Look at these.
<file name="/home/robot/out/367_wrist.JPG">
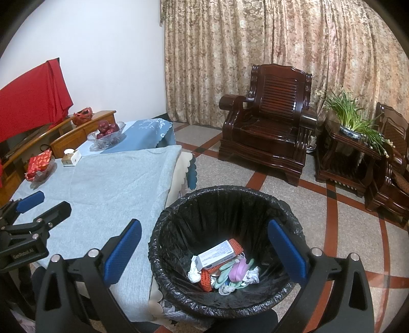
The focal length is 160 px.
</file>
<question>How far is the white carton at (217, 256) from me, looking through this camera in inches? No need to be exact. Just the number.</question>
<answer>17</answer>
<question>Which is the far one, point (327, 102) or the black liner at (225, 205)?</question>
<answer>point (327, 102)</answer>
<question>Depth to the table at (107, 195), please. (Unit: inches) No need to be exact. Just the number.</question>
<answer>18</answer>
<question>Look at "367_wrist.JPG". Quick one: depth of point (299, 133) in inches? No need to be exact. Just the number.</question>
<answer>42</answer>
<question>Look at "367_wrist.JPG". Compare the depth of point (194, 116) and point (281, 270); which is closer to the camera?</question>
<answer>point (281, 270)</answer>
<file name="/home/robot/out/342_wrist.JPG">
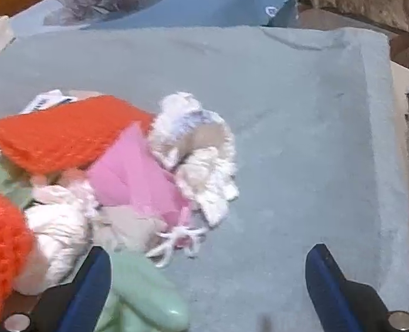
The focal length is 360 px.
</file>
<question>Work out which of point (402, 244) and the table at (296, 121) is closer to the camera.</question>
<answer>point (402, 244)</answer>
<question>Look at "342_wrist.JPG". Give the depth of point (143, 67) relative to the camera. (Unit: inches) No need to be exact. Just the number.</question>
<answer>16</answer>
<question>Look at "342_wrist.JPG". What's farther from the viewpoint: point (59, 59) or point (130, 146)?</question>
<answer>point (59, 59)</answer>
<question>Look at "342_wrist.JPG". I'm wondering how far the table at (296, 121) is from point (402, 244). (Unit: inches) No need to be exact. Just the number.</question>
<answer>6</answer>
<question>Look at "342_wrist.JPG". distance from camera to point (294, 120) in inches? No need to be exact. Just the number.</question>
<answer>12</answer>
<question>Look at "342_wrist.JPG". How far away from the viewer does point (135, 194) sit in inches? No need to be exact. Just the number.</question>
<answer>8</answer>
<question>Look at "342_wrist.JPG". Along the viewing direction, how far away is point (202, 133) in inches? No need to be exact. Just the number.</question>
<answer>9</answer>
